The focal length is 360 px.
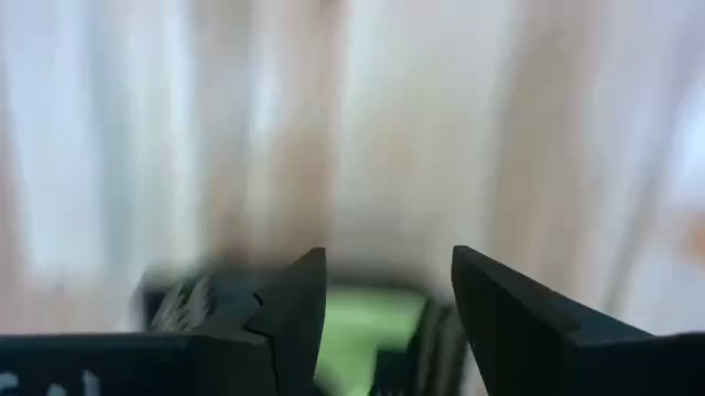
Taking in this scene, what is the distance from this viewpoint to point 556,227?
210 millimetres

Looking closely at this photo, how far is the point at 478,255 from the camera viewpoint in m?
0.098

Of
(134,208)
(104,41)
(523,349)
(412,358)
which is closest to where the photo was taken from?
(523,349)

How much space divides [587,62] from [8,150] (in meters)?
0.314

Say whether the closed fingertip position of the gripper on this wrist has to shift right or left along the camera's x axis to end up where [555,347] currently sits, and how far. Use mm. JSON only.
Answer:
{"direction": "right", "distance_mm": 23}

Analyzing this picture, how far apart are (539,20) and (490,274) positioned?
0.533 ft

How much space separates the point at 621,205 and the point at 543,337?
193 mm

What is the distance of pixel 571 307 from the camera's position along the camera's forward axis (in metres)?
0.067

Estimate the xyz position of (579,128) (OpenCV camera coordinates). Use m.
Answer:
(0.125, -0.041, 0.197)

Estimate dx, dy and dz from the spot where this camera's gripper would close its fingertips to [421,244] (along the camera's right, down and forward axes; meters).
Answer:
(0.028, 0.006, 0.101)

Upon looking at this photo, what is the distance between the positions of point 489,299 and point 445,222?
0.423 ft

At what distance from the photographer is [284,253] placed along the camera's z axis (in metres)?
0.209

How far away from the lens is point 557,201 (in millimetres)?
206

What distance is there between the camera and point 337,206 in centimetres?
20.3

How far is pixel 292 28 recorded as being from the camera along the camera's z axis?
181 mm

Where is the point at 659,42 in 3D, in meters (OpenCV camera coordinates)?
(0.161, -0.085, 0.187)

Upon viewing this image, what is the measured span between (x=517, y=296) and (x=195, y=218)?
18.0 centimetres

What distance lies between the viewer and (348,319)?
0.714 feet

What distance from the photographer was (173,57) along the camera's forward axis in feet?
0.598

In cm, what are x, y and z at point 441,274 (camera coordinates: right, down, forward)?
(5.1, 4.4, 21.5)

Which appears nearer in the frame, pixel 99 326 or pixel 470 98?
pixel 470 98

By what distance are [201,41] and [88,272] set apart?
0.488 ft

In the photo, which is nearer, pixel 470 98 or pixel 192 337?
pixel 192 337

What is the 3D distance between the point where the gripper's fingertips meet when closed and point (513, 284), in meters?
0.040

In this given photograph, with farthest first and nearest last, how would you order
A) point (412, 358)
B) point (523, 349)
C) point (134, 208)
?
point (412, 358) > point (134, 208) > point (523, 349)

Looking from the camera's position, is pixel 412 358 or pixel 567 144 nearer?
pixel 567 144

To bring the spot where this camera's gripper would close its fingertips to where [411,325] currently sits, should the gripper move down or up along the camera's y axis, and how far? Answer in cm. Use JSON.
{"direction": "down", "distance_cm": 5.7}
